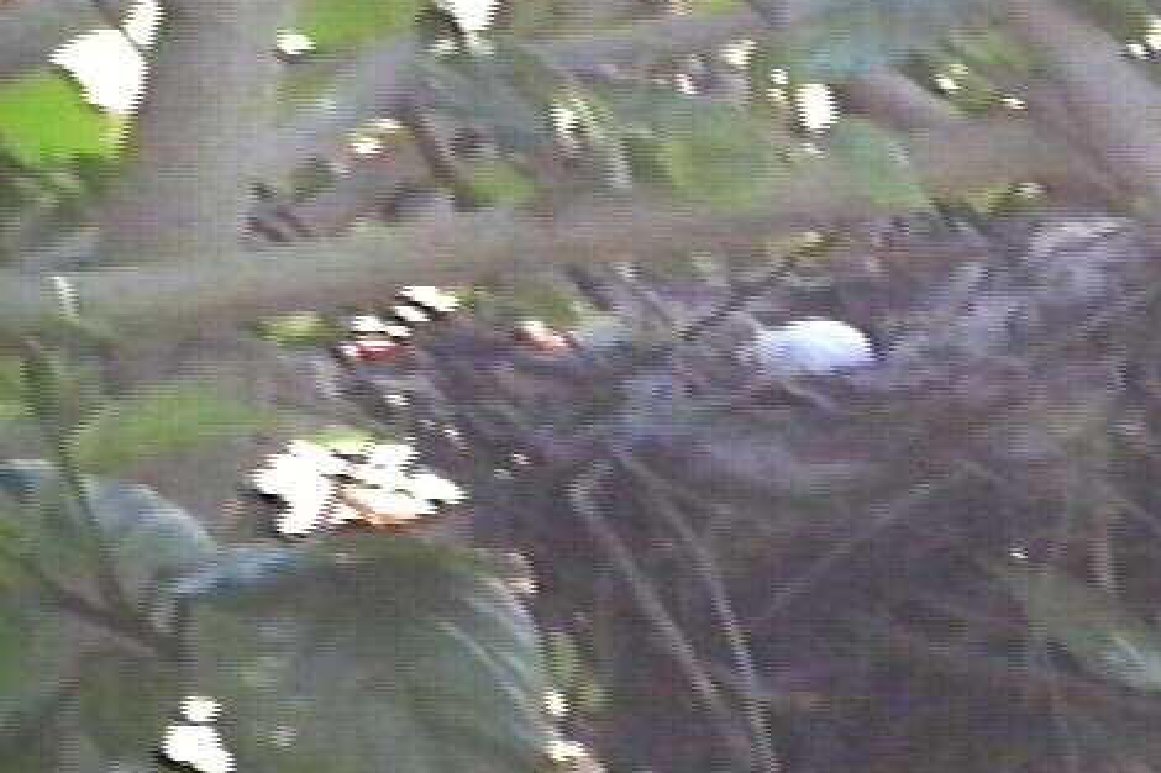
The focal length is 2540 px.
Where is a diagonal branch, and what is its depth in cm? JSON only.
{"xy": [1088, 70], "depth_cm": 47.2}
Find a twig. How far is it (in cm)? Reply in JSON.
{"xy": [725, 623], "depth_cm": 48.6}
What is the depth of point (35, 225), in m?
0.48
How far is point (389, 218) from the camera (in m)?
0.48
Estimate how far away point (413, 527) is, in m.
0.48
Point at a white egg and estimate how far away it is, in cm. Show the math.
Pixel: (808, 349)
Edges: (747, 349), (870, 346)
Span in the image = √((870 − 747)² + (349 − 346)²) = 123 px
Actual span ≈ 2.3 cm
Distance from the camera = focal length × actual span / span in the image = 2540 × 2.3 / 123 = 47.5 cm
